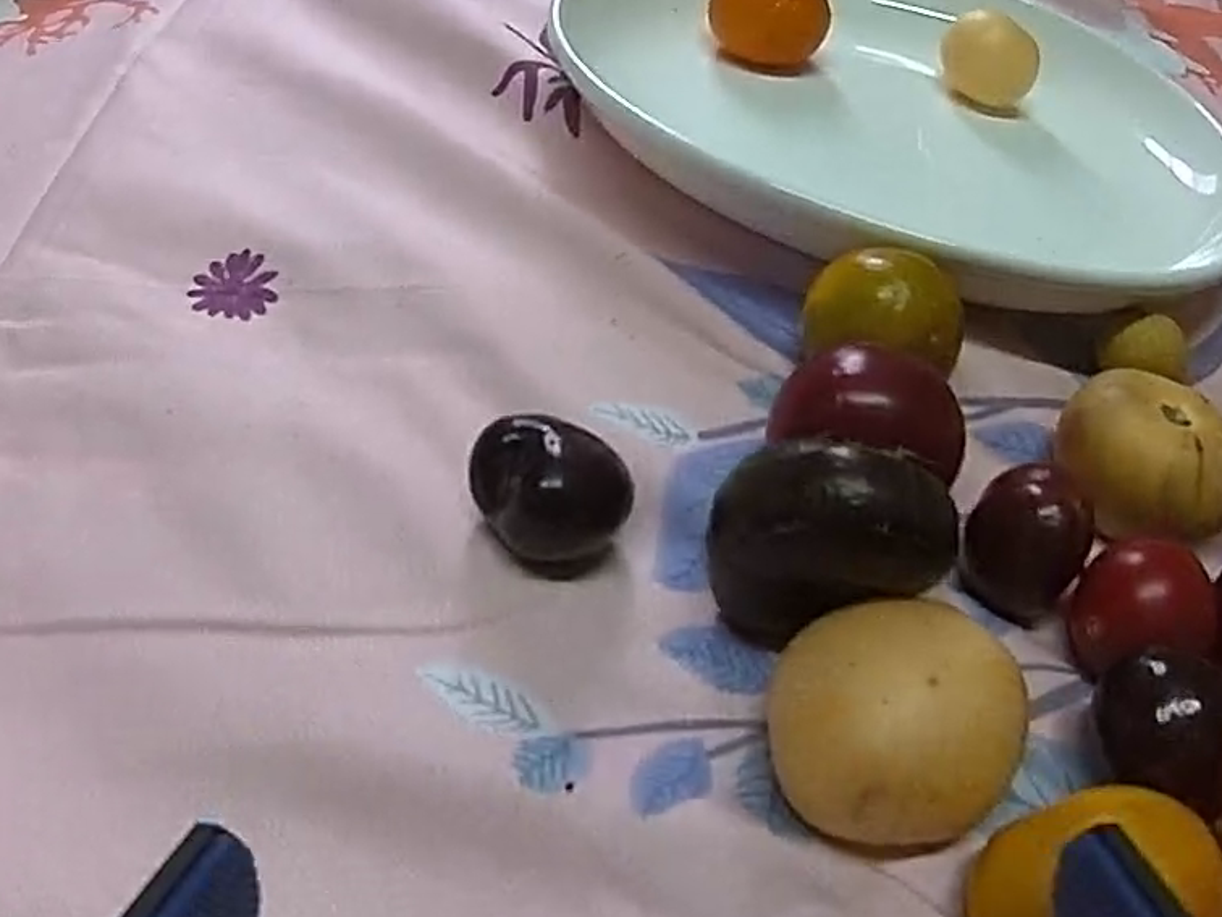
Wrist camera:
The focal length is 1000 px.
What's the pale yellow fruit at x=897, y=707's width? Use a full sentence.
The pale yellow fruit at x=897, y=707 measures 43 millimetres across.
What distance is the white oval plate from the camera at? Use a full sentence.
Looking through the camera, the white oval plate is about 314 millimetres away.
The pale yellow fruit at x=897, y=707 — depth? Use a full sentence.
Seen from the camera, the pale yellow fruit at x=897, y=707 lies at a depth of 151 millimetres.
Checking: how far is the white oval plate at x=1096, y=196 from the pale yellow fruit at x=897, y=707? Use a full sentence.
The real-world distance between the white oval plate at x=1096, y=196 and the pale yellow fruit at x=897, y=707 is approximately 253 millimetres.
